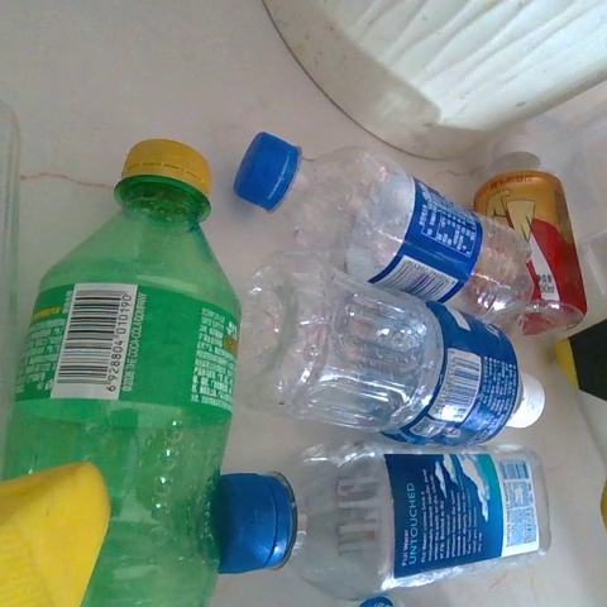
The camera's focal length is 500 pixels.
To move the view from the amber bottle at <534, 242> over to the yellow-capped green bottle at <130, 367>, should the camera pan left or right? left
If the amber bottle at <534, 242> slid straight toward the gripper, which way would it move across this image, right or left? left
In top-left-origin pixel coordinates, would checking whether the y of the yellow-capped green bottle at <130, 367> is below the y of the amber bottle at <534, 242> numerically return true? no
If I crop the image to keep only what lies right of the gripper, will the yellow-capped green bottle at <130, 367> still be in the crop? no
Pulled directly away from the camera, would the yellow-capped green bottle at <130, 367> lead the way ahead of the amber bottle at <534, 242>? no
